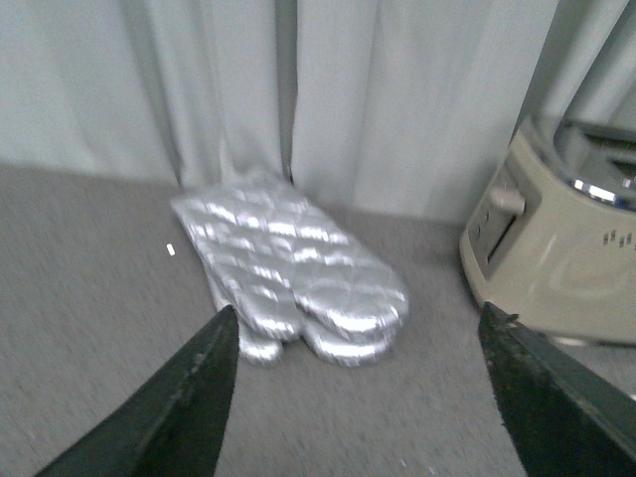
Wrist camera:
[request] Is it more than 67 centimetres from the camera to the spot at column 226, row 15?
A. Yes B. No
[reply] B.
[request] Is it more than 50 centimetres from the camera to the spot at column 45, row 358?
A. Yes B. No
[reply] B.
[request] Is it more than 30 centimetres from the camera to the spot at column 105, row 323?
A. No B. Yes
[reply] B.
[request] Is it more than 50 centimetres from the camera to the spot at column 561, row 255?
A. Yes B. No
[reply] B.
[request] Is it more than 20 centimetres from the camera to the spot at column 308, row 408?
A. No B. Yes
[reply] B.
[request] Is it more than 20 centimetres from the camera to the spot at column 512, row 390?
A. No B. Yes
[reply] A.
